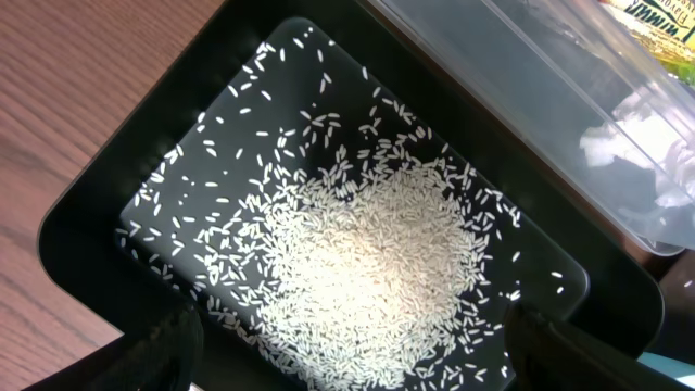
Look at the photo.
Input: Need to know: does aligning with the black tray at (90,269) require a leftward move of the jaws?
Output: yes
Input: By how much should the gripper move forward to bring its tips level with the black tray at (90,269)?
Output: 8.2 cm
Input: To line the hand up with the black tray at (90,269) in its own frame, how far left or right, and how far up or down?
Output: left by 14.1 cm and down by 4.7 cm
